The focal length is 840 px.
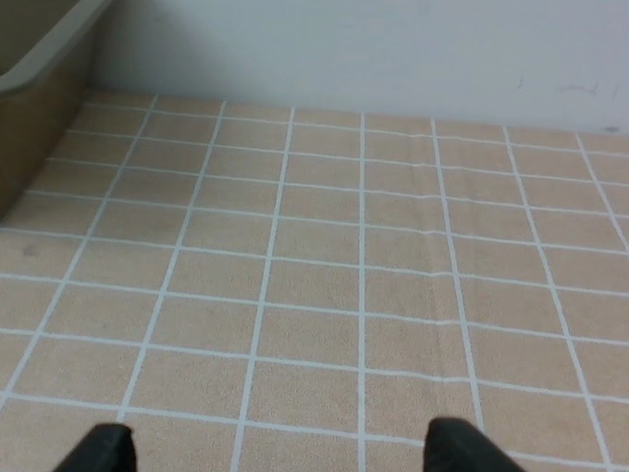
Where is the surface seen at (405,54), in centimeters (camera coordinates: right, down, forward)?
(6.1, -12.3, 58.1)

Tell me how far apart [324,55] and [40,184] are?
218mm

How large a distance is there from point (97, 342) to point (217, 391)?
0.061 m

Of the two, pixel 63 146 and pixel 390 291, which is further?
pixel 63 146

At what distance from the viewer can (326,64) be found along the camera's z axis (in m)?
0.586

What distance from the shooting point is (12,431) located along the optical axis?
316mm

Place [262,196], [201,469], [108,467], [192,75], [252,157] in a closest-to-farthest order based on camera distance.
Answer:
[108,467] → [201,469] → [262,196] → [252,157] → [192,75]

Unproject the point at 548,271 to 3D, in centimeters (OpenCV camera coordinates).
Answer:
(12.2, 1.9, 44.9)

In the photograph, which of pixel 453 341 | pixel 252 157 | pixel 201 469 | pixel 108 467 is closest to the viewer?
pixel 108 467

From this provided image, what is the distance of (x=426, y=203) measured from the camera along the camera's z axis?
50.1 centimetres

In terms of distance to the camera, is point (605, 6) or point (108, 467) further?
point (605, 6)

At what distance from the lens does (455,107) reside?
1.974 ft

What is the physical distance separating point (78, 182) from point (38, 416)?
191 millimetres

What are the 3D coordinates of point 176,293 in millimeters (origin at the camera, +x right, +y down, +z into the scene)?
(-67, 28, 401)

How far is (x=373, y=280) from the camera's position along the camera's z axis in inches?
16.81

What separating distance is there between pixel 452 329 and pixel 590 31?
0.271 meters

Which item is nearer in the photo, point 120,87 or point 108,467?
point 108,467

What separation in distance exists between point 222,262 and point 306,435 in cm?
12.4

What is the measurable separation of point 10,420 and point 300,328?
5.30 inches

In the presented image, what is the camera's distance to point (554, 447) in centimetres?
34.0

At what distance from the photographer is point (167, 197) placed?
47.6 cm

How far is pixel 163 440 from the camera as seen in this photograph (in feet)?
1.050

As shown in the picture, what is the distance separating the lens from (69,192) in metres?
0.470
